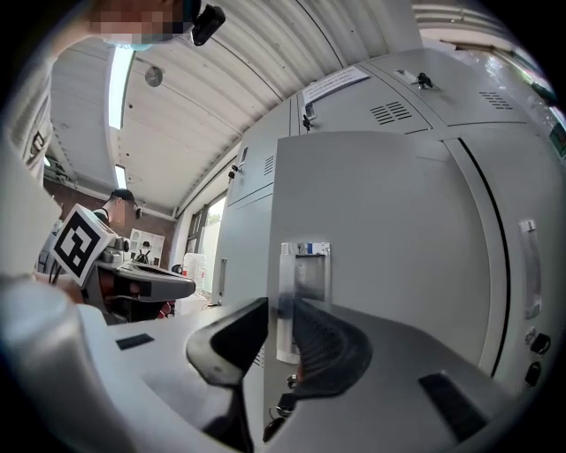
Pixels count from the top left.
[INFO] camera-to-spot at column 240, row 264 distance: 11.9in
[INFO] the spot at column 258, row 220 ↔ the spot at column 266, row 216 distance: 1.0in
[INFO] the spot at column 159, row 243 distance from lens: 112.8in
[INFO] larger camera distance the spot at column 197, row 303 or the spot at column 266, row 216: the spot at column 197, row 303
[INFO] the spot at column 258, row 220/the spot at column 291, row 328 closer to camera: the spot at column 291, row 328
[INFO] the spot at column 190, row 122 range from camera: 47.6in
